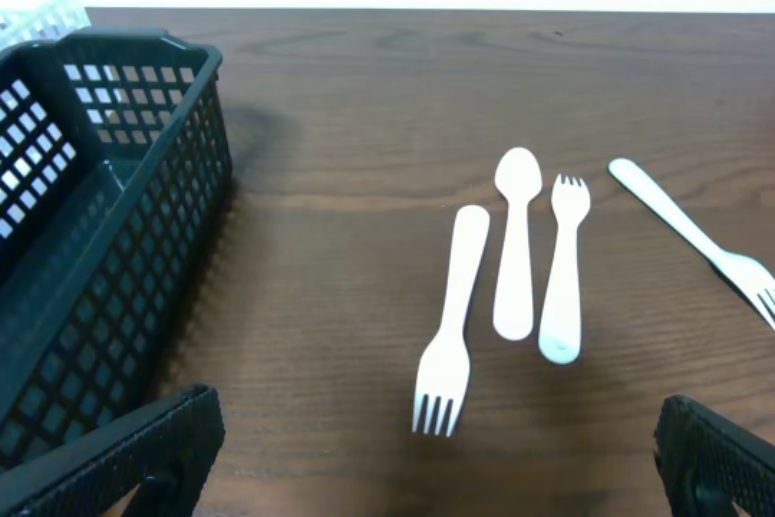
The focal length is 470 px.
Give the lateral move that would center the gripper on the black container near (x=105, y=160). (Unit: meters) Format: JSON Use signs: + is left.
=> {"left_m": 0.239}
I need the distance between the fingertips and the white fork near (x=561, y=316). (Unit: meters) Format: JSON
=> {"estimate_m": 0.184}
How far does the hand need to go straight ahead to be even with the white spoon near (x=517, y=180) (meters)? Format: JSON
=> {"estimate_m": 0.260}
